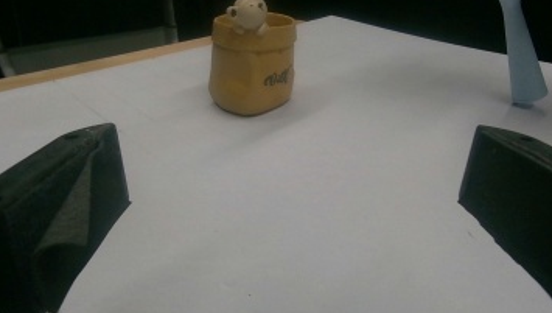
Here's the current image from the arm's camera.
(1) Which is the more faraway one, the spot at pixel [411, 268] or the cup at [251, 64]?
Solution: cup at [251, 64]
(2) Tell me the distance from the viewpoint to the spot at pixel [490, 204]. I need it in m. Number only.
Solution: 0.085
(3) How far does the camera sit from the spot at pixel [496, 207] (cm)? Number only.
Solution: 8.3
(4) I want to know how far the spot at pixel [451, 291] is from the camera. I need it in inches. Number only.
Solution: 9.0
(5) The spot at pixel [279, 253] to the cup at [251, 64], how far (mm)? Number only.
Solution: 238
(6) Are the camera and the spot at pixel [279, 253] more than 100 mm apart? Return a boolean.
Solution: True
